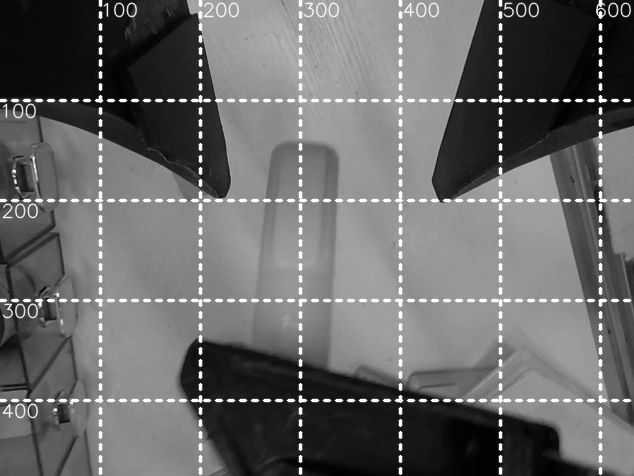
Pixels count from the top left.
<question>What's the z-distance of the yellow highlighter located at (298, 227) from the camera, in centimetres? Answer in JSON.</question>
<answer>{"estimate_cm": 11.8}</answer>
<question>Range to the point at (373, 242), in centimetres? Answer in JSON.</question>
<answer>{"estimate_cm": 31.7}</answer>
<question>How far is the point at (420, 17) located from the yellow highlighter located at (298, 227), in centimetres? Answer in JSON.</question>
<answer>{"estimate_cm": 22.9}</answer>
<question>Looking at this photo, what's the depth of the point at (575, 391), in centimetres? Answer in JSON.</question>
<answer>{"estimate_cm": 41.0}</answer>
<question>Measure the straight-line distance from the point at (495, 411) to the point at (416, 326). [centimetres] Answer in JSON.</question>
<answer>{"estimate_cm": 26.8}</answer>
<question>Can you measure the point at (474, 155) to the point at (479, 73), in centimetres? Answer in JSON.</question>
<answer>{"estimate_cm": 2.4}</answer>
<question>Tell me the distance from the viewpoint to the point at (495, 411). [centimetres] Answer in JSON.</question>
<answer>{"estimate_cm": 9.1}</answer>
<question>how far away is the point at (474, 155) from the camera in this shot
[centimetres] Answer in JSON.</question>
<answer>{"estimate_cm": 11.4}</answer>
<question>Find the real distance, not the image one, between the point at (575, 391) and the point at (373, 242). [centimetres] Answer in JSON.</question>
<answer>{"estimate_cm": 29.8}</answer>
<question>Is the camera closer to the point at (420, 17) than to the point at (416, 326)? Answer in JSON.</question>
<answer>{"estimate": true}</answer>
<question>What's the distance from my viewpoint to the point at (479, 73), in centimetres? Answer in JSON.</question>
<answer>{"estimate_cm": 11.2}</answer>
